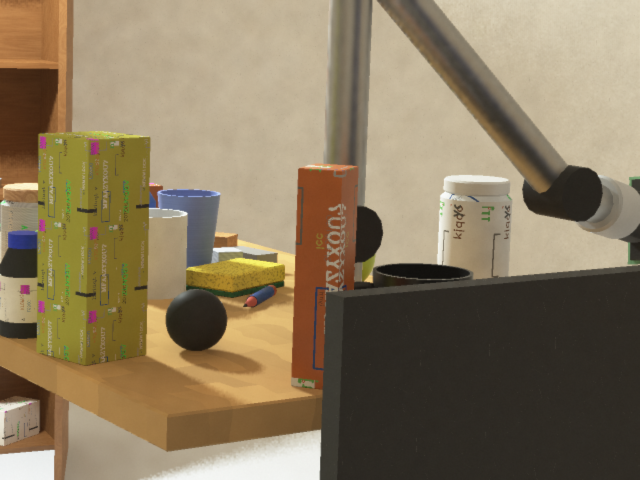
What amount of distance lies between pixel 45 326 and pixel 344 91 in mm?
344

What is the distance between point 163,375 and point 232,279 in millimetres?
374

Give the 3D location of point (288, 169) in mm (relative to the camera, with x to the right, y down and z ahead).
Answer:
(-80, -179, 4088)

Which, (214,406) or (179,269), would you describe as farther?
(179,269)

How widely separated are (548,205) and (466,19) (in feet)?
8.996

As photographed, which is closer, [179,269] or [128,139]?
[128,139]

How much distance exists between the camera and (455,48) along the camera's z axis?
1495 mm

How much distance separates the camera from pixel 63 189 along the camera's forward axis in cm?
139.9

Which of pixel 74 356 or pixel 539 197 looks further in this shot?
pixel 539 197

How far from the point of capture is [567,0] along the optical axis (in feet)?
14.281

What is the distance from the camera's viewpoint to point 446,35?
4.891ft

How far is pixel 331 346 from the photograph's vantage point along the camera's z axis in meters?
1.034

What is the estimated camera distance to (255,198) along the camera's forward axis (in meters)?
4.062

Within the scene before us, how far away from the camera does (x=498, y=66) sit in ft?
14.091

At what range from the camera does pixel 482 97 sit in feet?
4.957

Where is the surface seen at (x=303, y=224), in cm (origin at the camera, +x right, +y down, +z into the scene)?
(-1.4, -1.3, 133.0)

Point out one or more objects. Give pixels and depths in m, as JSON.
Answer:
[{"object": "box", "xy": [321, 260], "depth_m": 1.330}]

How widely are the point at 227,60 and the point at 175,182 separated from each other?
0.328 meters
